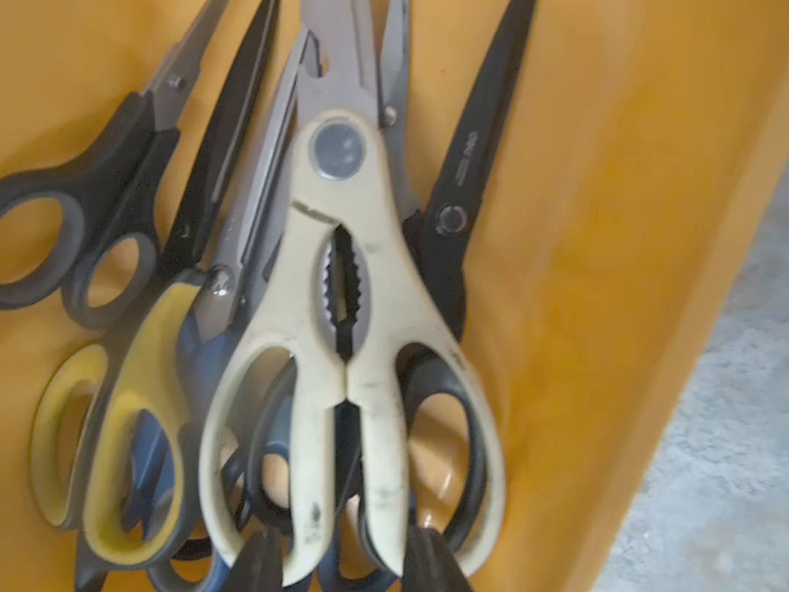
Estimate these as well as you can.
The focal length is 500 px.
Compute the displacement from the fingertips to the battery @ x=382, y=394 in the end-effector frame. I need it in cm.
not in view
Can you see the cream shears?
yes
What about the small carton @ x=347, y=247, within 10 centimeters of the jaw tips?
small carton not visible
